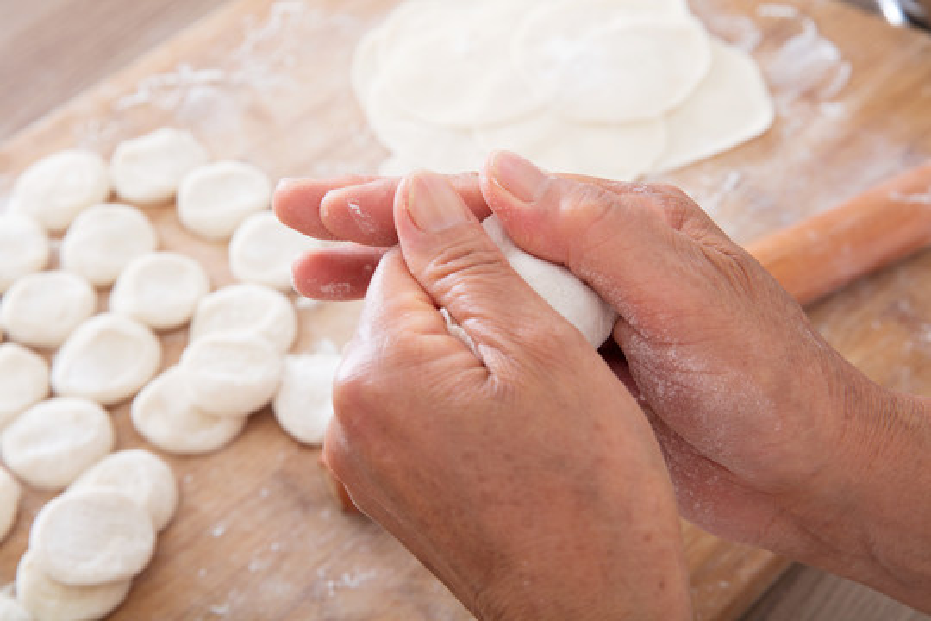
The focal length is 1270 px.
Q1. Estimate the distance from the camera to the dough disc located at 92,539. (Unit: cm) Answer in a sentence.
A1. The camera is 45.3 cm from the dough disc located at 92,539.

Q2. From where the camera sits, does the white dough ball located at 557,287 lie nearer than the surface at 19,411?
A2. yes

Q3. Looking at this photo, what's the depth of the surface at 364,395 (cm)? Tell me briefly.
A3. Looks like 34.3 cm.

Q4. How far into the scene is the surface at 324,54, counting from the camera (cm)? Tell me briefly.
A4. Estimated at 64.1 cm.

Q5. How far back from the lens is the surface at 400,97 (cm)? Answer in a sentence.
A5. It's about 61.1 cm away.

